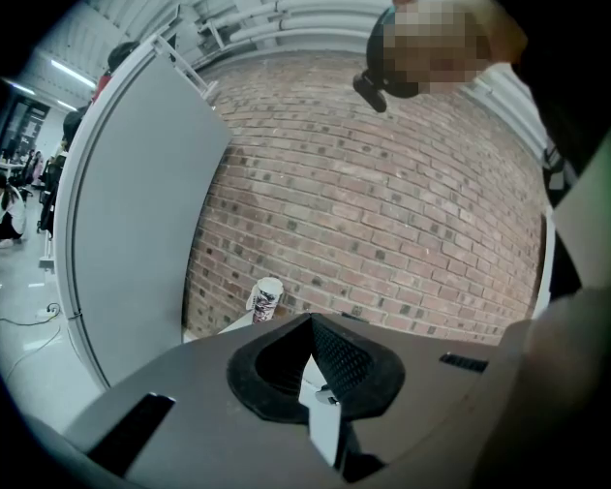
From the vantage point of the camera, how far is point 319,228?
1.792 ft

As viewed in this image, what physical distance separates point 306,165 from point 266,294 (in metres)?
0.520

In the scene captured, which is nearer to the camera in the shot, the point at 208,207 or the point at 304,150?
the point at 304,150

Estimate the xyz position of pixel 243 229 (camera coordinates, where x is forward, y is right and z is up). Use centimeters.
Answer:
(60.4, -26.8, 6.7)

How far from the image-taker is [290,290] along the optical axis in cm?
56.1

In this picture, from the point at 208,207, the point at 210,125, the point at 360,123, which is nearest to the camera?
the point at 210,125

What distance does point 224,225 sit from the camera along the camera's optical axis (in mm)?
623

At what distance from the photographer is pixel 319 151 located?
21.70 inches

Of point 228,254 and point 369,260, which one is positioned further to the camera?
point 228,254

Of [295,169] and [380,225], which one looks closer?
[380,225]

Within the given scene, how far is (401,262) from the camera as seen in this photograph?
48.9 cm

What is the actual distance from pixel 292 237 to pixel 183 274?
551 millimetres

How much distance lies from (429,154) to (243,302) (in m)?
1.062

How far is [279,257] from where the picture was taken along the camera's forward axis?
22.53 inches

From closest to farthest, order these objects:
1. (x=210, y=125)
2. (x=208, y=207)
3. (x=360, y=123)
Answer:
(x=210, y=125) → (x=360, y=123) → (x=208, y=207)

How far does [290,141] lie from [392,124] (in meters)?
0.483

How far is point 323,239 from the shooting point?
0.542 m

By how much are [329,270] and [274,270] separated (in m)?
0.218

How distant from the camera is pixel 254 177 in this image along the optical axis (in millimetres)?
600

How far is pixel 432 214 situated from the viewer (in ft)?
1.533

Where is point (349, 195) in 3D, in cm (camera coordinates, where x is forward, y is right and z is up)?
(52.8, 16.6, 18.9)

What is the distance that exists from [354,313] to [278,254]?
37.8cm

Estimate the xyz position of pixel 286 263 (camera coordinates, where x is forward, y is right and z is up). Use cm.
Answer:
(56.7, -7.6, -7.6)
